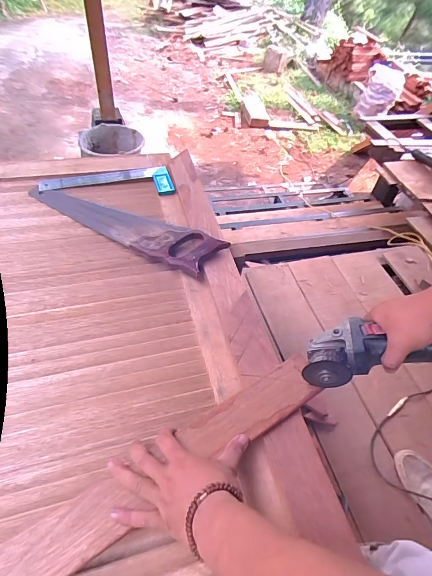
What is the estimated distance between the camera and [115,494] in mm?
412

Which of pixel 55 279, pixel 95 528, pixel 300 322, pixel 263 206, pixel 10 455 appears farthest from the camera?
pixel 263 206

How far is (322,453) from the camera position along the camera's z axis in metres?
0.986

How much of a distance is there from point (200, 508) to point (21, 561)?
19.7 cm

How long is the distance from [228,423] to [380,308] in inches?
10.21

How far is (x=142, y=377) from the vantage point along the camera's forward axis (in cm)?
55.3

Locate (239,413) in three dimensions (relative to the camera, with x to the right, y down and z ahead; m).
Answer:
(0.033, 0.172, 0.489)

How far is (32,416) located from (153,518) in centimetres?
22.5

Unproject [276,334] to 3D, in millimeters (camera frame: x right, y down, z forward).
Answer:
(202, 157, 1194)

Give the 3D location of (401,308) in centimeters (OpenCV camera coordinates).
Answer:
(23.5, 2.6, 45.1)

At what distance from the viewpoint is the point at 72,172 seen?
817 mm

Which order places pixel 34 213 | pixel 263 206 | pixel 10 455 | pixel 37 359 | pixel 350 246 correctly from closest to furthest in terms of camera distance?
pixel 10 455 < pixel 37 359 < pixel 34 213 < pixel 350 246 < pixel 263 206

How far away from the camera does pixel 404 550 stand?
74.3cm

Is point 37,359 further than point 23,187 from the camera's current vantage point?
No

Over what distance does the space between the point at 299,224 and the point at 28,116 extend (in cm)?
194.6

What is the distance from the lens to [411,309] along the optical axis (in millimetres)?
440

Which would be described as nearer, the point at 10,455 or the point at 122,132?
the point at 10,455

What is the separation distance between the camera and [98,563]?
1.323ft

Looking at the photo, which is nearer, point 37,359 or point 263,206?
point 37,359

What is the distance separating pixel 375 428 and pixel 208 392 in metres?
0.724

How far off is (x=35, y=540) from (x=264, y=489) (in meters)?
0.270

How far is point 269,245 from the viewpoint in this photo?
5.362 ft

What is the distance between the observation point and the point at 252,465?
0.483 meters
